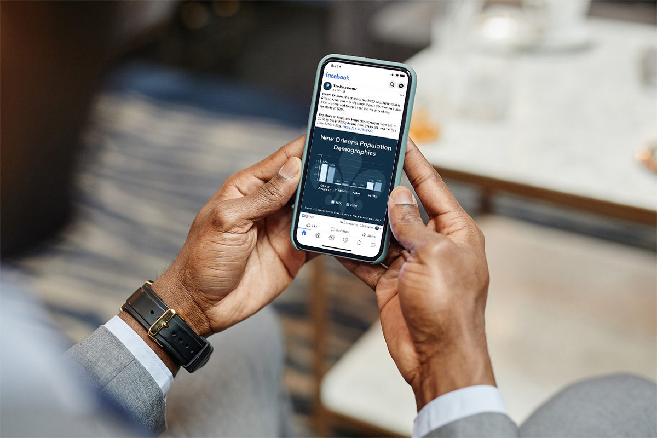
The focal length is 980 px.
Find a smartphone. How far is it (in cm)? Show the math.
Pixel: (352, 157)
Endpoints: (335, 253), (368, 58)
Size in pixels = √((368 - 335)² + (253 - 58)²) = 198 px
Physical size ≈ 14.2 cm
Depth = focal length × physical size / size in pixels = 980 × 14.2 / 198 = 70.3 cm
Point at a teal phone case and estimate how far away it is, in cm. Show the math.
Pixel: (402, 147)
Endpoints: (325, 253), (376, 59)
Size in pixels = √((376 - 325)² + (253 - 59)²) = 201 px
Physical size ≈ 14.1 cm
Depth = focal length × physical size / size in pixels = 980 × 14.1 / 201 = 68.7 cm
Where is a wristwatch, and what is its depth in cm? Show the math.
Pixel: (167, 328)
Endpoints: (132, 293), (204, 364)
Size in pixels = √((204 - 132)² + (364 - 293)²) = 101 px
Physical size ≈ 7.0 cm
Depth = focal length × physical size / size in pixels = 980 × 7.0 / 101 = 67.9 cm
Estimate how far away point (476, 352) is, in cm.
59.2
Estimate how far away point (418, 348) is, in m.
0.62
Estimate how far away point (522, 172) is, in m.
0.92
